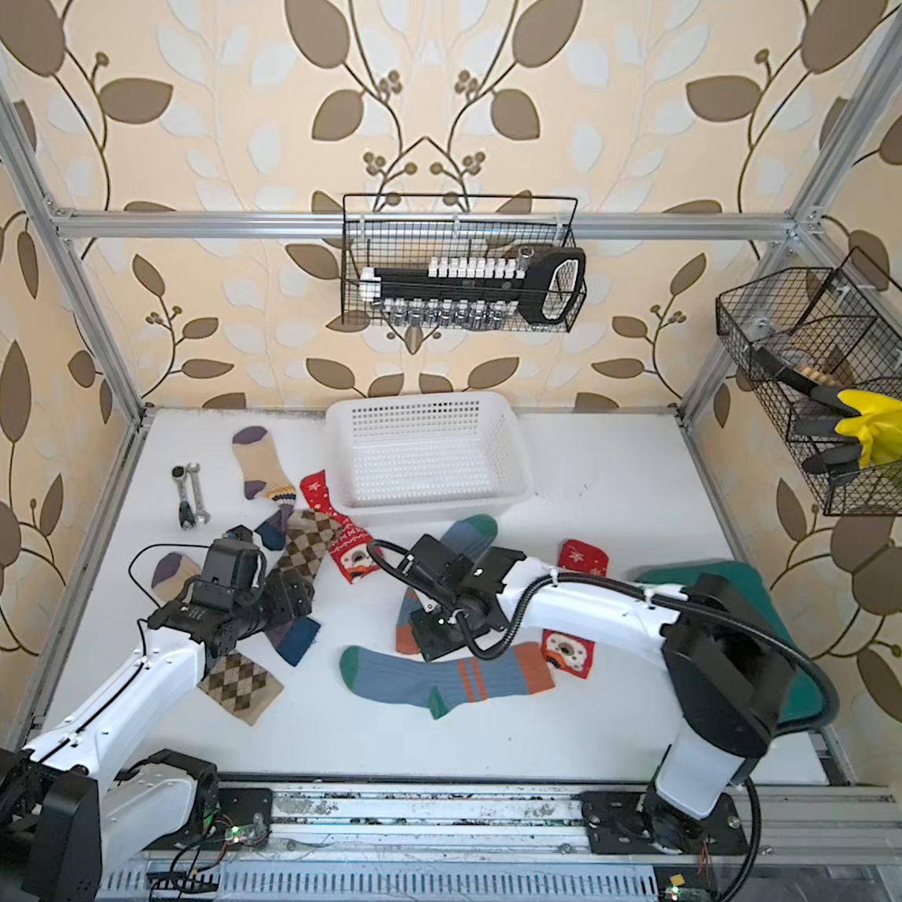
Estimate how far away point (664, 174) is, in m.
0.890
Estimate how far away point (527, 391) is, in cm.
122.9
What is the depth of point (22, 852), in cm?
39.9
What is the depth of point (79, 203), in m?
0.931
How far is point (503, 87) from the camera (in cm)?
80.4
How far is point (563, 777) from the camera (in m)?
0.786
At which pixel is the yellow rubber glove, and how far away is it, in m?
(891, 429), 0.698 m
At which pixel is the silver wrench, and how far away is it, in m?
(192, 469), 1.130 m
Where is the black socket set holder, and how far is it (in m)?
(547, 284), 0.853 m
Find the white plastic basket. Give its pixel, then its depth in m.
(391, 459), 1.152 m
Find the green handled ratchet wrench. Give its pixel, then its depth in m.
(187, 517), 1.049 m
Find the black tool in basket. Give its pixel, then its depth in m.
(841, 462), 0.652 m
